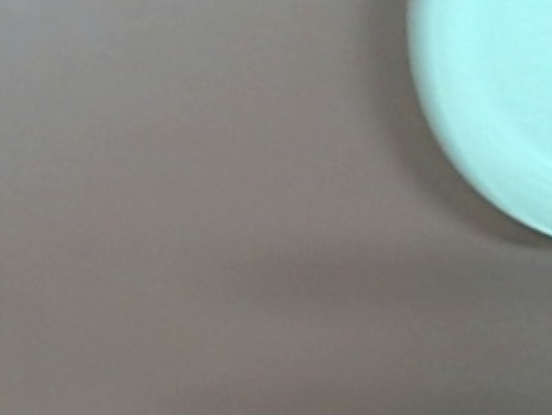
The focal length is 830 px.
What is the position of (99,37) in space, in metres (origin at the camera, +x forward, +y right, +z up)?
(0.422, -0.089, 0.085)

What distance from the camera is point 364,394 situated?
455 millimetres

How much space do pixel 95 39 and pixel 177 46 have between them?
0.04 meters

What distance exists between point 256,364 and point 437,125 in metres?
0.15

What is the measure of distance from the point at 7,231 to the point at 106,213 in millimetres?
54

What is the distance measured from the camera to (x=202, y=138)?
16.99 inches

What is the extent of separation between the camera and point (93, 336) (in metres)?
0.44

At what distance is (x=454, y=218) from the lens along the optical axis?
445mm

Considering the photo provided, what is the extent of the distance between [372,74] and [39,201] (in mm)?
183

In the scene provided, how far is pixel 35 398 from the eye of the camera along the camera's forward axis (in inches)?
17.48

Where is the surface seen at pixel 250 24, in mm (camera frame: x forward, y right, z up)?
(426, -14, 90)

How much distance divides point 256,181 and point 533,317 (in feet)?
0.54

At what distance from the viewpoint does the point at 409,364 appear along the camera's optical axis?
0.45 meters

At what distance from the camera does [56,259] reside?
0.43 metres

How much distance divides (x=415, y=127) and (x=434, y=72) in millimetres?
34

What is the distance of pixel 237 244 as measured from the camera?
44.0 centimetres

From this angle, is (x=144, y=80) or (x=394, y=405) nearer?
(x=144, y=80)

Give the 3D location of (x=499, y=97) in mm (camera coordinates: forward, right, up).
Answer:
(431, 109, 53)

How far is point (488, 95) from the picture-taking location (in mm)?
429
